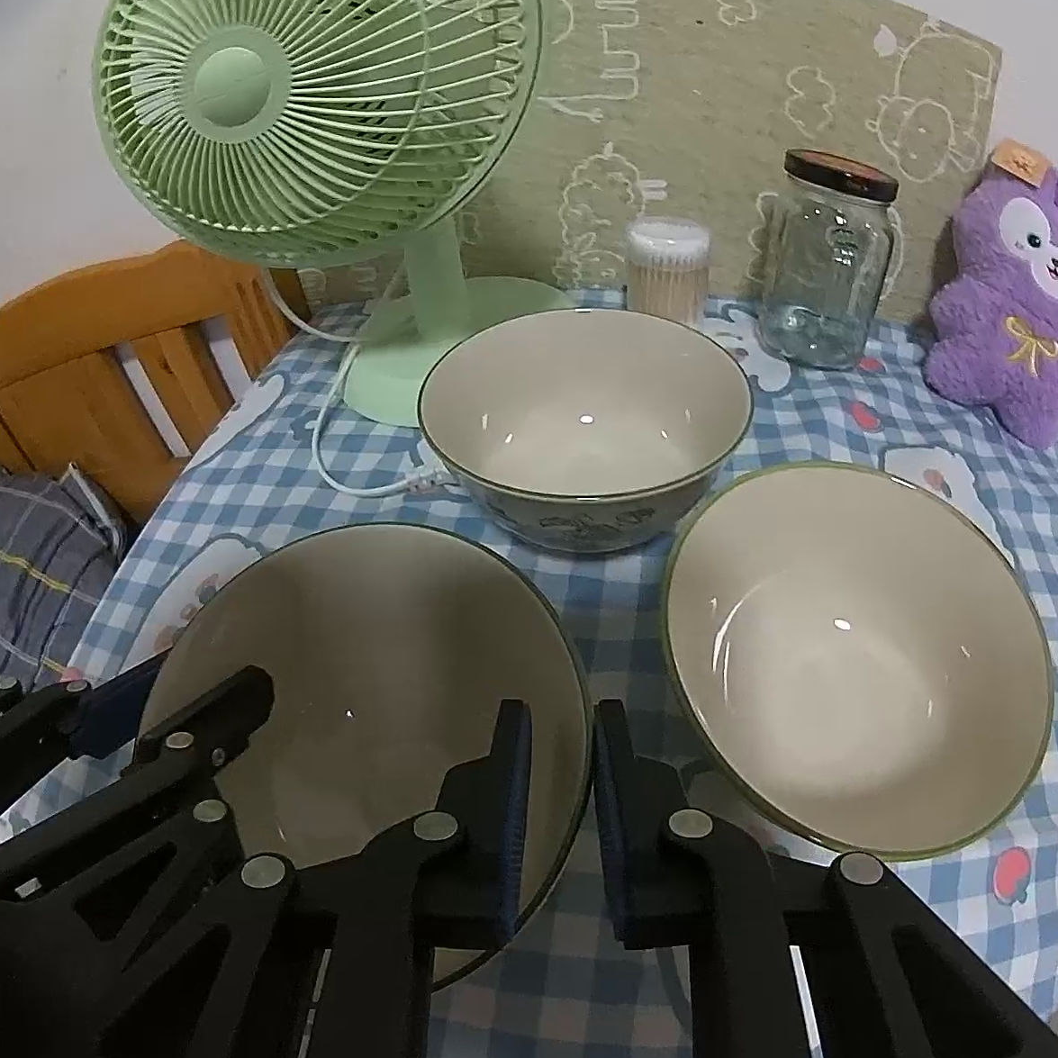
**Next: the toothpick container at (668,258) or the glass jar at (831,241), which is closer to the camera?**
The glass jar.

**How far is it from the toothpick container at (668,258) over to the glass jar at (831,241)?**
Looks like 4.0 inches.

